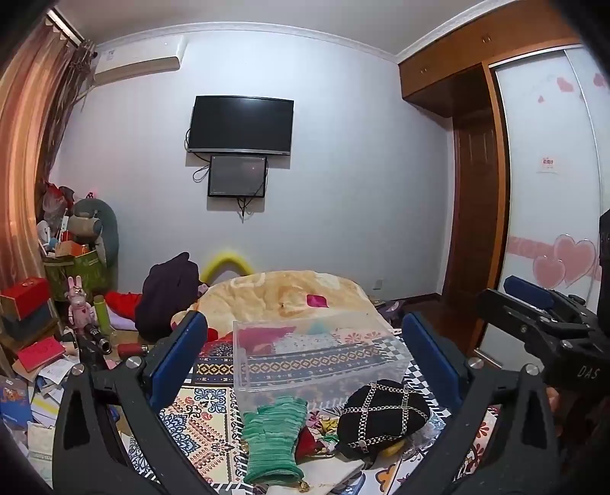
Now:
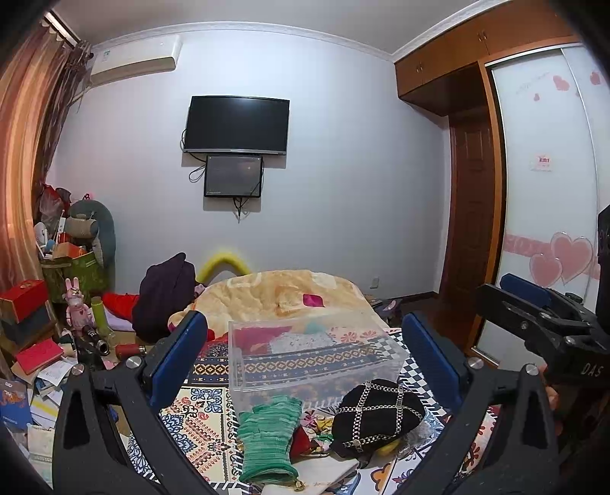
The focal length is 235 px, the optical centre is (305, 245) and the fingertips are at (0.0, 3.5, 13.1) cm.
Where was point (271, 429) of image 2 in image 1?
[276, 430]
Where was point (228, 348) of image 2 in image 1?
[233, 348]
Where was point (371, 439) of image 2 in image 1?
[377, 439]
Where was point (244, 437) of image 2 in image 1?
[249, 437]
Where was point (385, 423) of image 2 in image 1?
[391, 424]
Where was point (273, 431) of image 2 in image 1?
[279, 432]
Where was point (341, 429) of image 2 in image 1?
[346, 429]
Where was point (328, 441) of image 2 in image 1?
[334, 441]
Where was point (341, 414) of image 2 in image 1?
[347, 414]
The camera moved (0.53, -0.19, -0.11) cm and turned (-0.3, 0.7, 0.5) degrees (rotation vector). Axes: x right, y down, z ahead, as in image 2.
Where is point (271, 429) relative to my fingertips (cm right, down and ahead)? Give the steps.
Same point in image 1: (276, 430)
Lens distortion: too large to triangulate
Estimated depth ≈ 18.4 cm
Right of the camera ≈ -3.5 cm
Down from the camera ≈ 18.9 cm
Offset = (right, down, depth) - fingertips = (-3.5, 18.9, 18.4) - (0.0, 3.5, 13.1) = (-3.5, 15.4, 5.3) cm
Between the fingers? no
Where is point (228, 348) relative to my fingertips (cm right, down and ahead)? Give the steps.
Same point in image 1: (233, 348)
Lens distortion: too large to triangulate
Estimated depth ≈ 29.8 cm
Right of the camera ≈ -10.9 cm
Down from the camera ≈ 14.7 cm
Offset = (right, down, depth) - fingertips = (-10.9, 14.7, 29.8) - (0.0, 3.5, 13.1) = (-10.9, 11.2, 16.7) cm
Between the fingers? no
